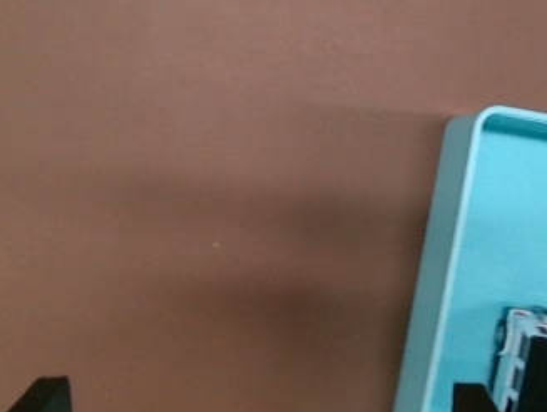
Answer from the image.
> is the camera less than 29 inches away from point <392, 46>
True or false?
true
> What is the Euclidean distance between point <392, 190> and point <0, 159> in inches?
11.6
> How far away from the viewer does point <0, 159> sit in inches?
19.3
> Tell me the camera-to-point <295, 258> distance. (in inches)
19.7
